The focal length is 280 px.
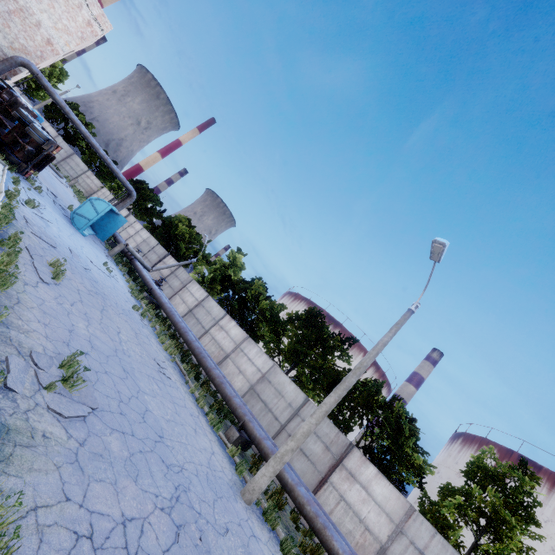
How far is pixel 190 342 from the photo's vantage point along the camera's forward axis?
617 inches

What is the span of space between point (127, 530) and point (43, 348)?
12.5 feet

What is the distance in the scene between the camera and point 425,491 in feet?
45.8

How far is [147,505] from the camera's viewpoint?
483 cm

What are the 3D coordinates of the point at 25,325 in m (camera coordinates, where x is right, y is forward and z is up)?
(-5.25, 5.78, -1.00)

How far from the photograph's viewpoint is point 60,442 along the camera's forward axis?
4.26 m

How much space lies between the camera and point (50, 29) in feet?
70.0

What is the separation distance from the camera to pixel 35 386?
4.71 m

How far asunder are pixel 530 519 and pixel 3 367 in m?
17.9

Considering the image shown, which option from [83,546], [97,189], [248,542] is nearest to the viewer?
[83,546]

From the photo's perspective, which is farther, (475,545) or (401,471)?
(401,471)

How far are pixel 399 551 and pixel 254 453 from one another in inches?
265

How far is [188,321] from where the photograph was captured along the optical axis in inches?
830

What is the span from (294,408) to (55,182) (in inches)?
1283

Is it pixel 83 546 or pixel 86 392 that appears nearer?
pixel 83 546

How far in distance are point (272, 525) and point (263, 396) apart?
22.6 feet

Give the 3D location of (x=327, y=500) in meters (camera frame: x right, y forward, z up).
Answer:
(2.10, 11.68, -9.40)

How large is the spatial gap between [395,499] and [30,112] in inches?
1122

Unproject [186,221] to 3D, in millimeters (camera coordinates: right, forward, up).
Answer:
(-11374, 34500, 6954)

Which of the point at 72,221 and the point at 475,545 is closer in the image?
the point at 475,545

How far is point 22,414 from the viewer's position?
160 inches

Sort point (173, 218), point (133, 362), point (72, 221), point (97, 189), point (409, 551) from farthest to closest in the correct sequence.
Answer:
point (97, 189) > point (173, 218) > point (72, 221) > point (409, 551) > point (133, 362)

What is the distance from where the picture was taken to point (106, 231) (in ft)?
80.5
